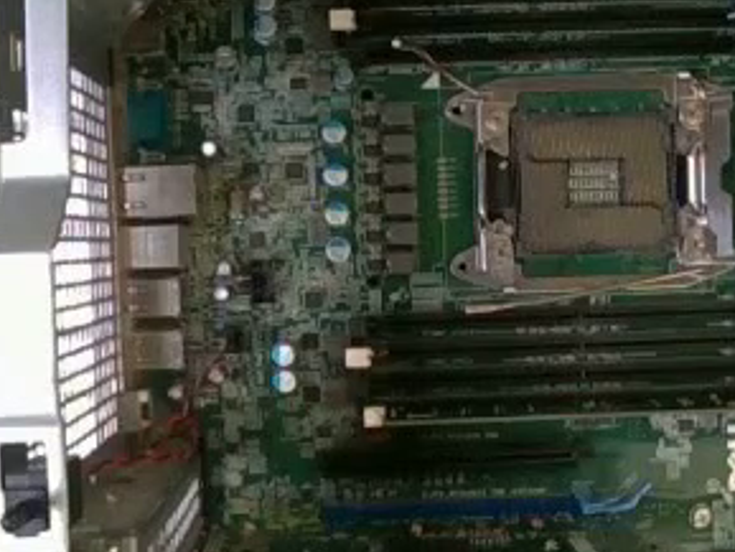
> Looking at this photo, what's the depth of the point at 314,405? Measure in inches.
14.1
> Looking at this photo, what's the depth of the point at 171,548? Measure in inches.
11.5
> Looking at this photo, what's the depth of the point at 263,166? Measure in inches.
14.1
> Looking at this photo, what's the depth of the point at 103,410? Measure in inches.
12.1
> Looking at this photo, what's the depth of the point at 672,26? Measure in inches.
14.0
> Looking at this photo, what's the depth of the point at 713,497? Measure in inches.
14.4
